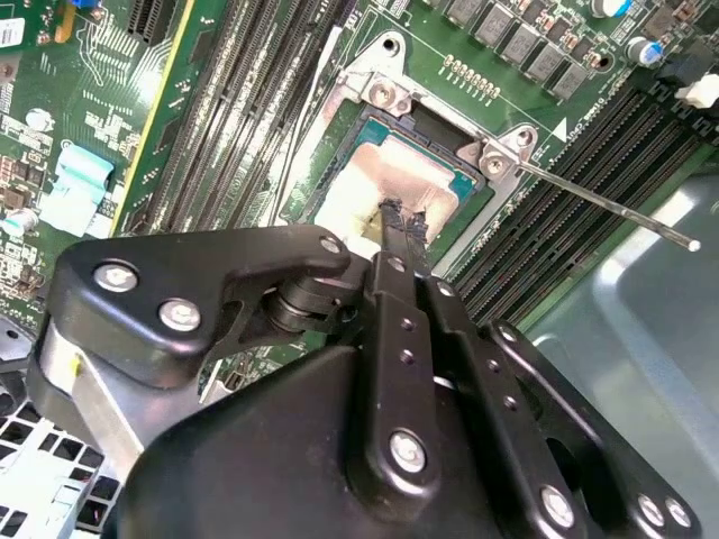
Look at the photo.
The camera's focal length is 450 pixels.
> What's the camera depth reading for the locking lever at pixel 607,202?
Estimated at 11.5 cm.
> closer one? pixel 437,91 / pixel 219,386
Should be pixel 437,91.
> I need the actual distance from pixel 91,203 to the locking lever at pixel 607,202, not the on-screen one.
Just about 17.5 cm.
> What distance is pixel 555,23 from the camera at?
Close to 13.5 cm.
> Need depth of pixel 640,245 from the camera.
17.5 cm from the camera.
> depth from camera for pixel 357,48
14.0 cm.
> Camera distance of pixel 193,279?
7.8 cm or so.
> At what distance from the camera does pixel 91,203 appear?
Estimated at 16.8 cm.
